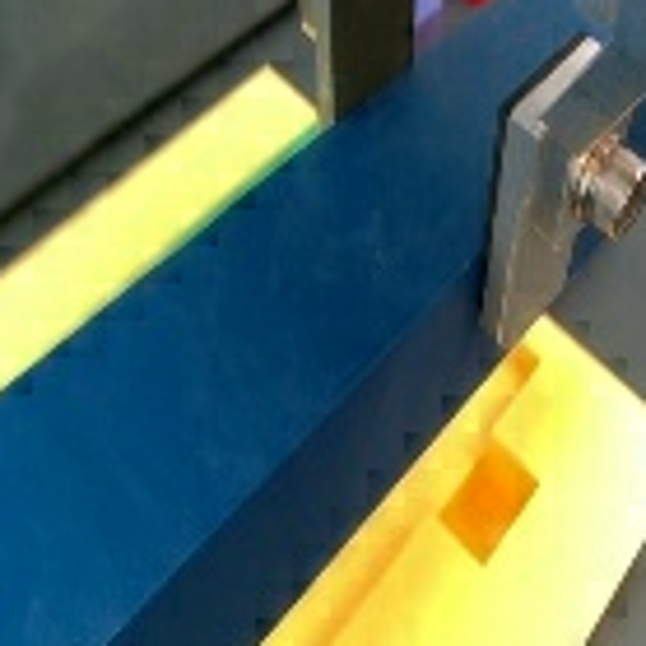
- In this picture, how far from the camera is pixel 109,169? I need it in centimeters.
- I'd say 39.9 centimeters.
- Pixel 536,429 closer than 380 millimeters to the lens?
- yes
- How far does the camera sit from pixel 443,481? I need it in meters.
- About 0.255 meters from the camera.
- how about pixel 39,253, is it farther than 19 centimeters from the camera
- yes
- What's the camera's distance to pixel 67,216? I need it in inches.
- Its depth is about 15.1 inches.
